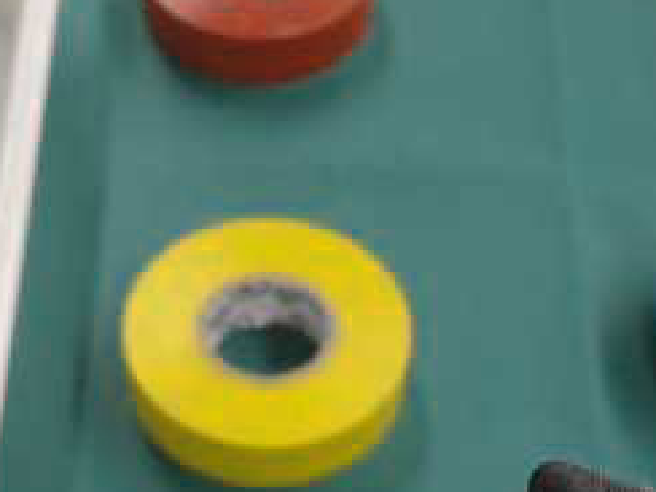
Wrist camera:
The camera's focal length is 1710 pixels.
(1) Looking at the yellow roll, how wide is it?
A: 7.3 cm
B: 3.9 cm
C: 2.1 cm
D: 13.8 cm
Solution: A
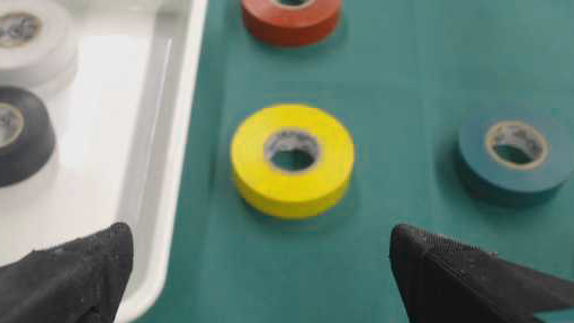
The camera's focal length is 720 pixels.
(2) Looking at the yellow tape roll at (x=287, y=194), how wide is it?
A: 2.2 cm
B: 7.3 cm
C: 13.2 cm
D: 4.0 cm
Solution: B
